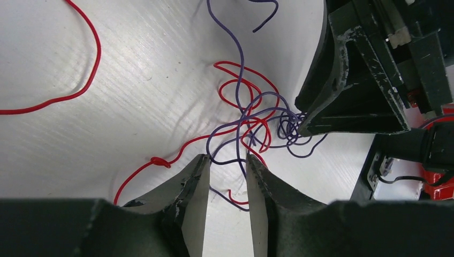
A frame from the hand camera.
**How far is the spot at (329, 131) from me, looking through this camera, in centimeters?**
Estimated at 19.9 centimeters.

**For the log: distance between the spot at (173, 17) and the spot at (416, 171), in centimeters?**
About 83.2 centimeters.

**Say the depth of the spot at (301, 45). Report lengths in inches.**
Maybe 9.9 inches.

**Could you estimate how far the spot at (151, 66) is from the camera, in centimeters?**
That's 15.2 centimeters.

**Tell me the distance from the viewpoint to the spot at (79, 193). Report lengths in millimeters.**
I'd estimate 135 millimeters.

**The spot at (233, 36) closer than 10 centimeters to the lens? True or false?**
False.

